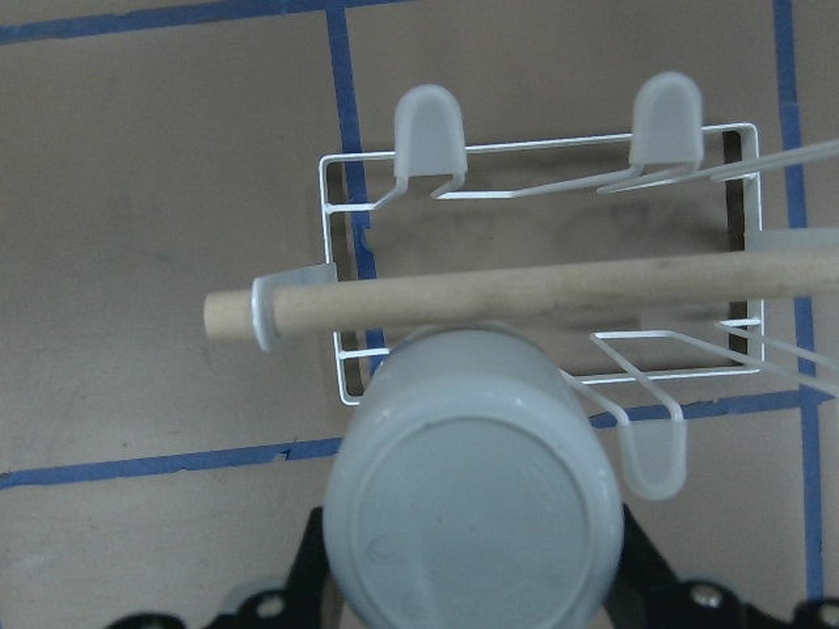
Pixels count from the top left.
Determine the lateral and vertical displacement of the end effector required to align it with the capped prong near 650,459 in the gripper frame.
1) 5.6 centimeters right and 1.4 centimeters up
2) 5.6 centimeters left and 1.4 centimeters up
1
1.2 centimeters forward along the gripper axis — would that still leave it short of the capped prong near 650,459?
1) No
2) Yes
2
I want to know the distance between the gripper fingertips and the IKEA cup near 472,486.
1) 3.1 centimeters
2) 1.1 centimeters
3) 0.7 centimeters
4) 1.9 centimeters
1
